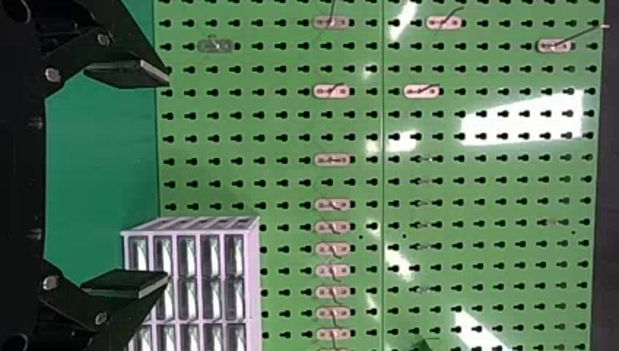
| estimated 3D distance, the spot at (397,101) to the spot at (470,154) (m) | 0.202 |
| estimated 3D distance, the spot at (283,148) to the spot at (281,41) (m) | 0.228 |
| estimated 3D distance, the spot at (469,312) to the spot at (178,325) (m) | 0.623 |
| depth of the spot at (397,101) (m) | 0.688 |
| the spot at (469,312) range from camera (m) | 0.719 |
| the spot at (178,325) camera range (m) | 0.548 |
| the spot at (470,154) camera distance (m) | 0.698 |
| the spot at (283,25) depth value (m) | 0.699 |
